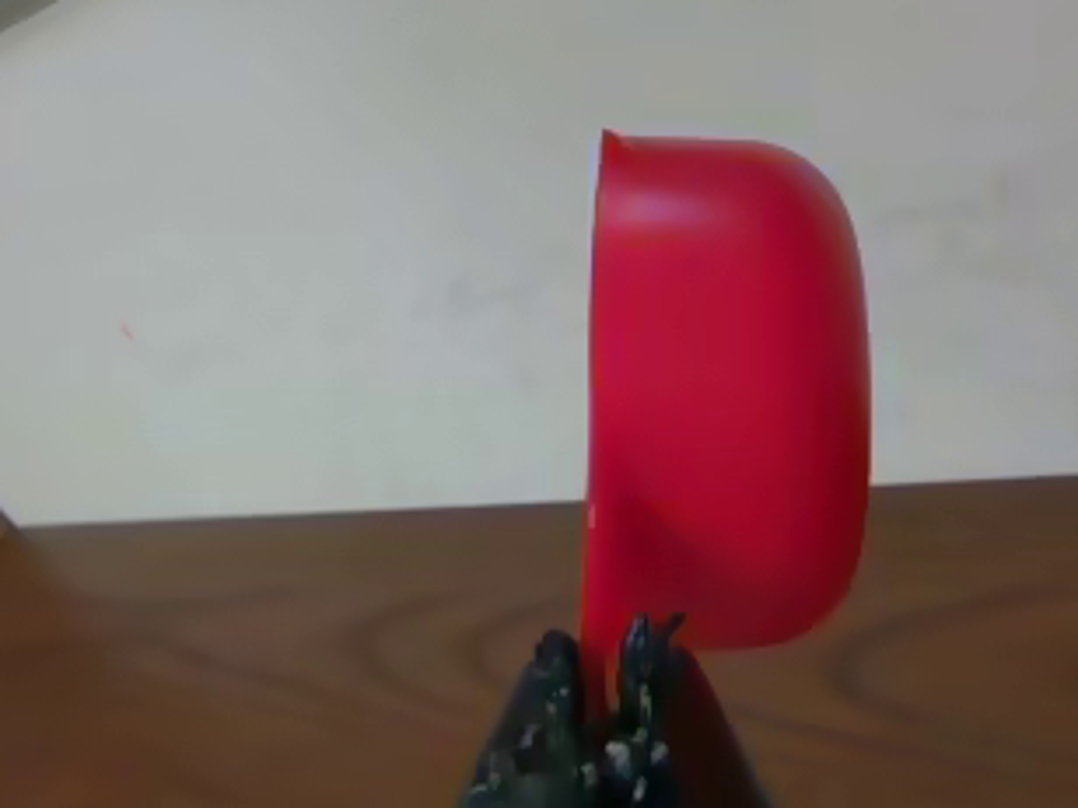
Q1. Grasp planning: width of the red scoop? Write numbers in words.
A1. twenty-five millimetres

